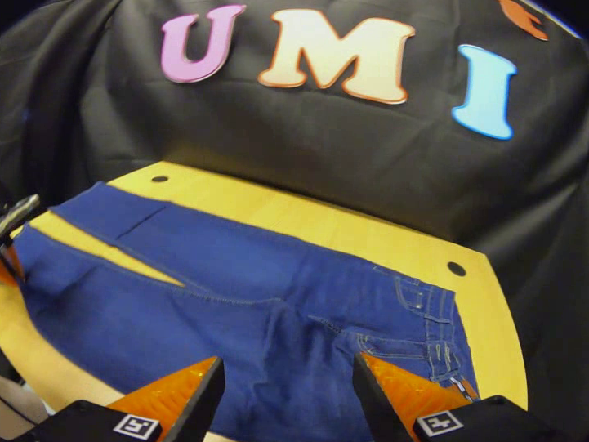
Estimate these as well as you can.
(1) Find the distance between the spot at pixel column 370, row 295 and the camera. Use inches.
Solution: 15.6 inches.
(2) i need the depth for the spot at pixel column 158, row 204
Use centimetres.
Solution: 55.2 centimetres.
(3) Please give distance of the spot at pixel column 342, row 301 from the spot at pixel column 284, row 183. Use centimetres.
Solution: 44.7 centimetres.
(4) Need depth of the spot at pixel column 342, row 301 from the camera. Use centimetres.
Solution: 37.6 centimetres.
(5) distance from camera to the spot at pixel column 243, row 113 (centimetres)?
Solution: 65.6 centimetres.
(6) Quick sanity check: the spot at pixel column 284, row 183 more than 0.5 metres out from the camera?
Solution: Yep.
